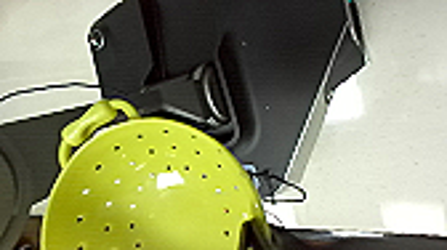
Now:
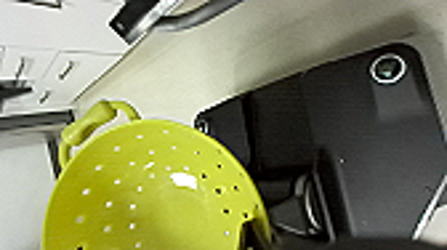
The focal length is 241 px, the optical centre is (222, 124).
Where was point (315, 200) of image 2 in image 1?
[216, 87]
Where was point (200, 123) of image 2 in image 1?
[94, 34]
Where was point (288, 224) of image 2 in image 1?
[182, 108]
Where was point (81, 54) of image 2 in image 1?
out of view
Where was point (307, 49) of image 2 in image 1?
out of view
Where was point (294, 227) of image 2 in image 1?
[191, 113]
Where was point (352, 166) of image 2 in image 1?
[253, 49]
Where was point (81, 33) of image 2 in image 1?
out of view
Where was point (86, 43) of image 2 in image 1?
out of view
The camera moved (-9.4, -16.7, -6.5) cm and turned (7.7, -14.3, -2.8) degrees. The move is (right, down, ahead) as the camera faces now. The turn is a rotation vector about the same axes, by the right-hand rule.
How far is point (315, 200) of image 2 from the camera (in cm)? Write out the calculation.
Same point in image 1: (216, 87)
Lens distortion: small
Without the rotation = (216, 87) rotated by (-7.7, 14.3, 2.8) degrees = (278, 121)
Shift in y = 121 - 200 = -79 px
Pixels from centre = 121 - 124 = -3 px
Depth = (focal length · move down - pixels from centre · move ahead) / shift = (241 · (-16.7) - (-3) · (-6.5)) / (-79) = (-4024.7 - 19.5) / (-79) = -4044.2 / (-79) = 51.2 cm
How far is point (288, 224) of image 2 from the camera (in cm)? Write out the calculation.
Same point in image 1: (182, 108)
Lens distortion: small
Without the rotation = (182, 108) rotated by (-7.7, 14.3, 2.8) degrees = (243, 140)
Shift in y = 140 - 224 = -84 px
Pixels from centre = 140 - 124 = 16 px
Depth = (focal length · move down - pixels from centre · move ahead) / shift = (241 · (-16.7) - 16 · (-6.5)) / (-84) = (-4024.7 - (-104)) / (-84) = -3920.7 / (-84) = 46.7 cm
